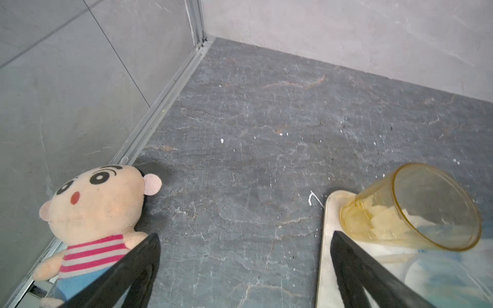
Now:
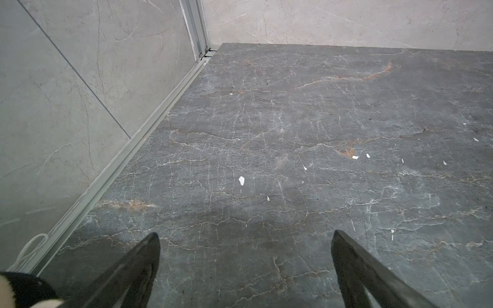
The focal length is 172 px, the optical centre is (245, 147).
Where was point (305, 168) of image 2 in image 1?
[255, 137]
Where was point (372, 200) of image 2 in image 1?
[281, 154]
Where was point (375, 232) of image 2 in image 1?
[277, 167]
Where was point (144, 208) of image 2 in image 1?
[172, 150]
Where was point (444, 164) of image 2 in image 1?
[320, 141]
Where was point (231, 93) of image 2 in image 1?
[220, 85]
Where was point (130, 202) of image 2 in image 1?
[163, 146]
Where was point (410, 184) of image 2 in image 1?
[300, 149]
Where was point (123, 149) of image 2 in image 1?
[147, 114]
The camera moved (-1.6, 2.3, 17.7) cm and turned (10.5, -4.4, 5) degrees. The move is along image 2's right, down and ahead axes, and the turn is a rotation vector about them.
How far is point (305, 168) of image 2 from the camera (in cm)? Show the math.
In image 1: (255, 137)
Lens distortion: small
Corrected for the turn = (255, 137) rotated by (-10.5, 4.4, -5) degrees = (269, 167)
Parallax in x = 269 - 305 = -36 px
Pixels from centre = 269 - 245 = 24 px
Depth = (focal length * move right - pixels from centre * move ahead) / parallax = (172 * (-1.6) - 24 * 17.7) / (-36) = (-275.2 - 424.8) / (-36) = -700 / (-36) = 19.4 cm
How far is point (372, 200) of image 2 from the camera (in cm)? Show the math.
In image 1: (281, 154)
Lens distortion: small
Corrected for the turn = (281, 154) rotated by (-10.5, 4.4, -5) degrees = (298, 183)
Parallax in x = 298 - 372 = -74 px
Pixels from centre = 298 - 245 = 53 px
Depth = (focal length * move right - pixels from centre * move ahead) / parallax = (172 * (-1.6) - 53 * 17.7) / (-74) = (-275.2 - 938.1) / (-74) = -1213.3 / (-74) = 16.4 cm
